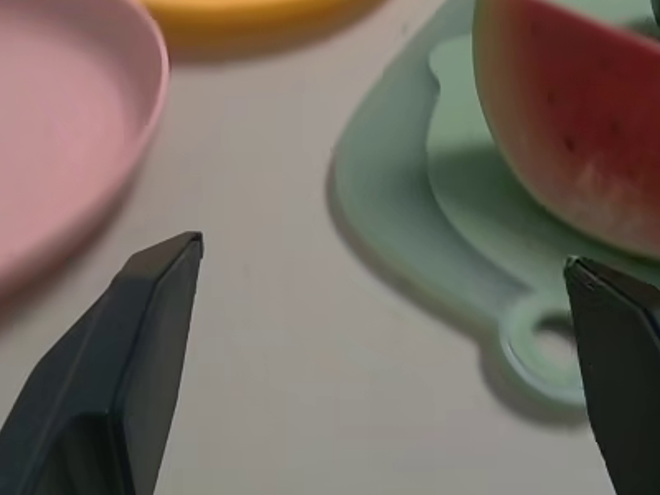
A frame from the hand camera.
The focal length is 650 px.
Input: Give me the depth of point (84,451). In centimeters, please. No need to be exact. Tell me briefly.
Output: The range from the camera to point (84,451) is 8 centimeters.
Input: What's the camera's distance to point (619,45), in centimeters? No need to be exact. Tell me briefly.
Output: The z-distance from the camera to point (619,45) is 17 centimeters.
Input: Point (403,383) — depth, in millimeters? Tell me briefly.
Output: Point (403,383) lies at roughly 176 millimeters from the camera.
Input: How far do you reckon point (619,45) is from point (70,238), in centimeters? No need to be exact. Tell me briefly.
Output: Taking depth into account, point (619,45) and point (70,238) are 16 centimeters apart.
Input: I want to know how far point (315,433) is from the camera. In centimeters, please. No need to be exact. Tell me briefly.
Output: Seen from the camera, point (315,433) lies at a depth of 17 centimeters.
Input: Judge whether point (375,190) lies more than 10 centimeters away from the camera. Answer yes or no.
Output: Yes.
